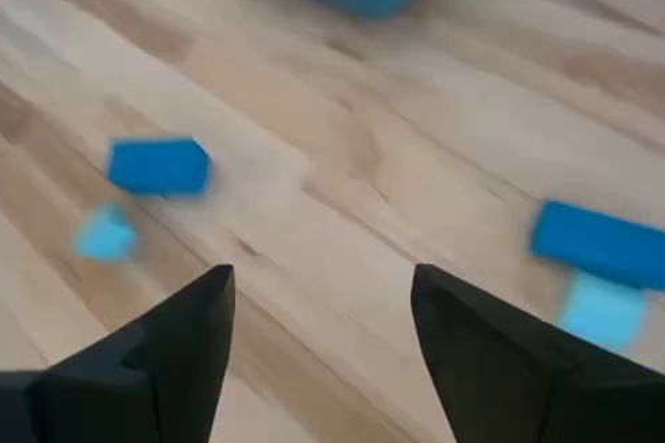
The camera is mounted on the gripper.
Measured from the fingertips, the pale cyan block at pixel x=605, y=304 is 0.20 meters away.
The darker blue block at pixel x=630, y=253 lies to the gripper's right.
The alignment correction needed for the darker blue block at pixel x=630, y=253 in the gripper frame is 0.16 meters to the right and 0.04 meters down.
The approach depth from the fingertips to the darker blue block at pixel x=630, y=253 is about 0.10 meters.
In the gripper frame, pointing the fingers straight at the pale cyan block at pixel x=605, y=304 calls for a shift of 0.16 meters to the right and 0.07 meters down.
